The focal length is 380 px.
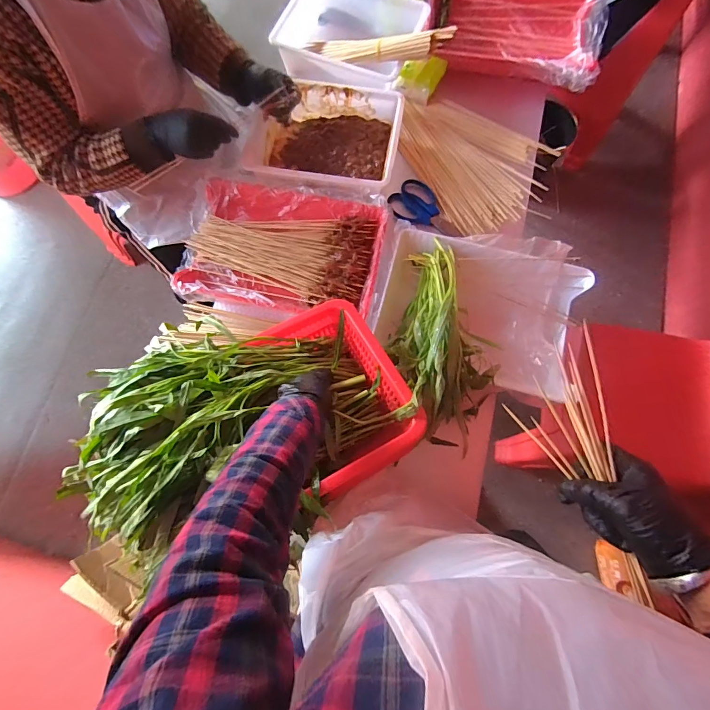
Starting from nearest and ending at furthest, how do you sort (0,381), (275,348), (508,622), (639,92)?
(508,622)
(275,348)
(0,381)
(639,92)

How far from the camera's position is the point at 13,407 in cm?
122.1

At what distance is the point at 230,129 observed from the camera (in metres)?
0.67

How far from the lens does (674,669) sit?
17.8 centimetres

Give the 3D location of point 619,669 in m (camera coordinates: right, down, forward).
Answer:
(0.113, 0.135, 0.176)

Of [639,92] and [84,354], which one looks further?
[639,92]

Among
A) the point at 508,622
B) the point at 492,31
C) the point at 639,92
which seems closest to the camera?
the point at 508,622

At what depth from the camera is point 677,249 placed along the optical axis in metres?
1.35

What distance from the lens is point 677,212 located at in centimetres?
137.7

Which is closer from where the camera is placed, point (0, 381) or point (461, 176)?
point (461, 176)

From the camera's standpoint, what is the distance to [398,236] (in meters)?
0.75

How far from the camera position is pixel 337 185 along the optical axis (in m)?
0.75

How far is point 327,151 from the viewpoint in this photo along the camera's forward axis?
0.82 metres

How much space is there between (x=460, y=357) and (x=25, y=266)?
148.7cm

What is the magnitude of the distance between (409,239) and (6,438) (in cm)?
143.9

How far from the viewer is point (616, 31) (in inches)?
43.36

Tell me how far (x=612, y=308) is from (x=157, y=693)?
4.903ft

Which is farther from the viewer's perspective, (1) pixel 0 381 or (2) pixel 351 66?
(1) pixel 0 381

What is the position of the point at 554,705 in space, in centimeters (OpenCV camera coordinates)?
(7.8, 13.7, 16.0)

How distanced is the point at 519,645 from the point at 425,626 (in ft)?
0.14

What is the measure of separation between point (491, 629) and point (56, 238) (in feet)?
6.01

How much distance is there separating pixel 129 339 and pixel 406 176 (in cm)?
116.0

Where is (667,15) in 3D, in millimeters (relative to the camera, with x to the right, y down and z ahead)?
(865, -947, 1059)
